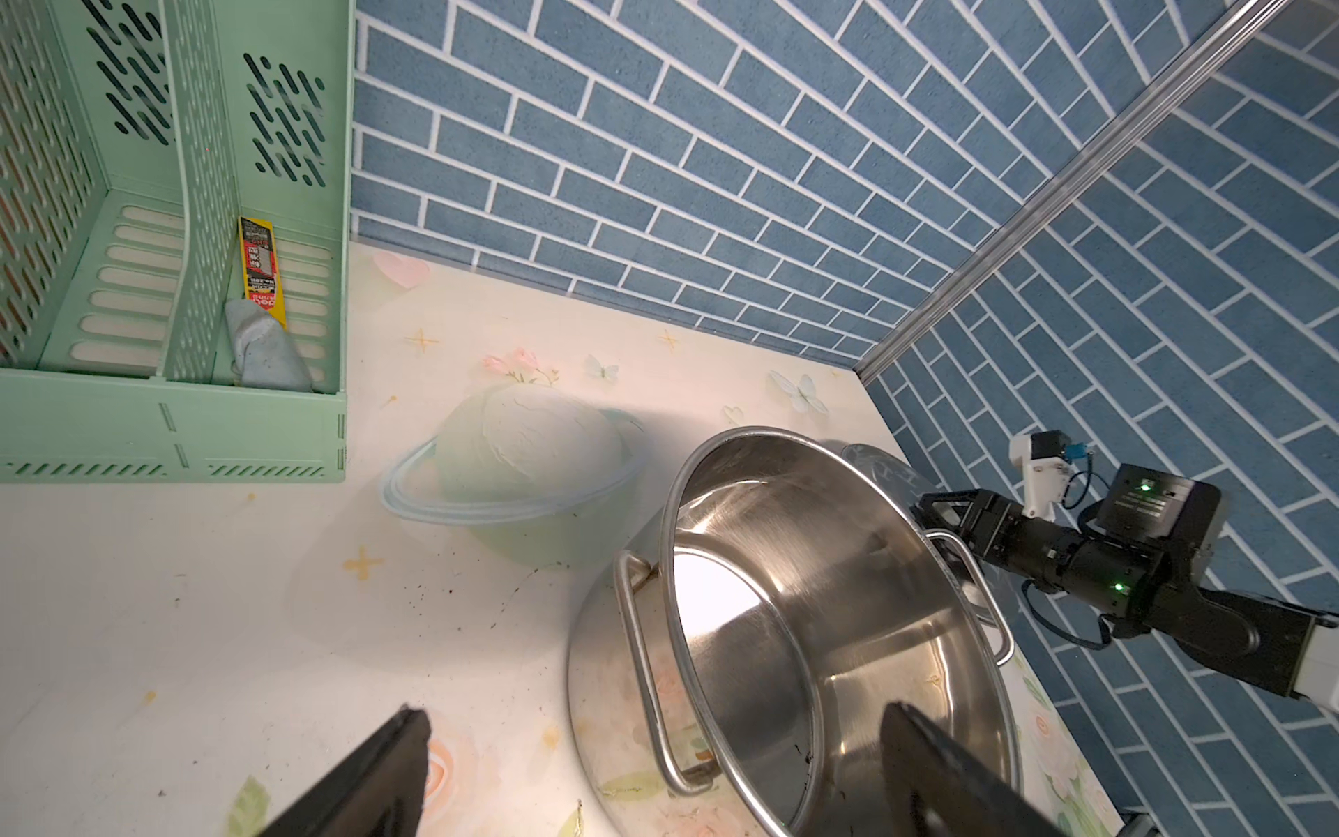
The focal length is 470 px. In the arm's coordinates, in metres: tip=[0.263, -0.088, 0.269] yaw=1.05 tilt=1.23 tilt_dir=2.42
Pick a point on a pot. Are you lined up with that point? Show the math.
Pot: pixel (792, 617)
Spot straight below the gripper: (435, 821)
Offset right in the image ~ 0.271 m
Offset up in the image ~ 0.150 m
Image right, in the arm's axes = (cos(yaw), sin(yaw)) = (cos(1.05), sin(1.05)) = (0.498, 0.867)
Image up, in the arm's axes = (-sin(yaw), cos(yaw)) = (-0.867, 0.498)
Move = offset right * image right + offset up * image up = 0.271 * (0.498, 0.867) + 0.150 * (-0.867, 0.498) = (0.005, 0.310) m
Goal = tip + move = (0.263, -0.088) + (0.005, 0.310) = (0.268, 0.222) m
Distance to move = sqrt(0.005**2 + 0.310**2) = 0.310 m
Lined up (within 0.02 m)? 0.310 >= 0.02, so no
